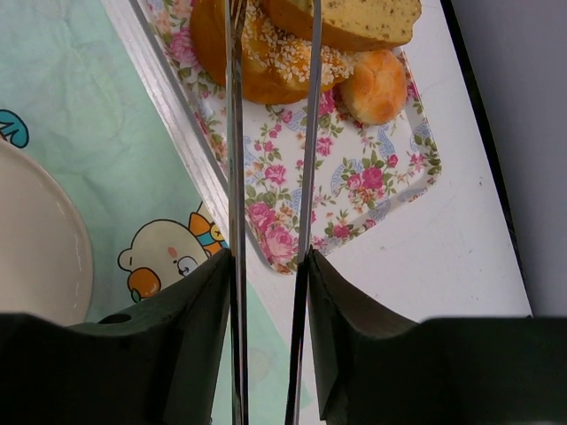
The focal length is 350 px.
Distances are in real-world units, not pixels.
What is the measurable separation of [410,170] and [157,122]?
254 millimetres

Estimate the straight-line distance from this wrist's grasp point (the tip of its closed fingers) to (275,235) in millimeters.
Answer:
165

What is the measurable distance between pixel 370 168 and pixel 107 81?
0.792 feet

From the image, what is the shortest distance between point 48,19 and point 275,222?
22.4 cm

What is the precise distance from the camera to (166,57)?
265mm

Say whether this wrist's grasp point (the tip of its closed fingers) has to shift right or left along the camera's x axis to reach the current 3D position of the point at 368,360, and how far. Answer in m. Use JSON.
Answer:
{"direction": "right", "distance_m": 0.018}

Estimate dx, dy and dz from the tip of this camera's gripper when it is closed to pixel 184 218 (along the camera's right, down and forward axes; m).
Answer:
(-0.075, -0.016, 0.135)

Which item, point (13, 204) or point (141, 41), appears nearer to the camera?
point (13, 204)

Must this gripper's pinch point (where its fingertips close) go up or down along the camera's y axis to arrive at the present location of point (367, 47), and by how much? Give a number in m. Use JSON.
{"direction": "up", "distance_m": 0.130}

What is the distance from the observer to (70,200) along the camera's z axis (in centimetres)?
24.3

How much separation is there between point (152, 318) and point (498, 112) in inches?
17.73

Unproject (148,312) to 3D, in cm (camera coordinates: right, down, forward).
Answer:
(-3.1, 2.2, 7.9)

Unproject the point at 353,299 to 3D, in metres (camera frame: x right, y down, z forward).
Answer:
(0.018, 0.021, 0.090)

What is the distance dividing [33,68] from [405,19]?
0.833ft

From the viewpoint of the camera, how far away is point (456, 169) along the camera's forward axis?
1.298 ft

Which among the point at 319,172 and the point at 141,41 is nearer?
the point at 141,41

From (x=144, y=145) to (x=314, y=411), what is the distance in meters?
0.298

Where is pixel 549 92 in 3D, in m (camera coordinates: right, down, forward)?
(0.270, -0.127, 0.349)

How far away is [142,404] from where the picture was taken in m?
0.061

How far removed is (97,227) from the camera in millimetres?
259

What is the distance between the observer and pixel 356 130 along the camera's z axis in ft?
1.102

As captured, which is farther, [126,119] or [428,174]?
[428,174]

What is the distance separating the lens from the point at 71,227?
248 mm

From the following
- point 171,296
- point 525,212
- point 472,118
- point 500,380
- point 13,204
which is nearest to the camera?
point 500,380

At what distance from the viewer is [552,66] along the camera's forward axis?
1.100ft

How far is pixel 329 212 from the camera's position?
0.333 meters

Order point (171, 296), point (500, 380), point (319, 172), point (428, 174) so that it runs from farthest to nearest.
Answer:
1. point (428, 174)
2. point (319, 172)
3. point (171, 296)
4. point (500, 380)
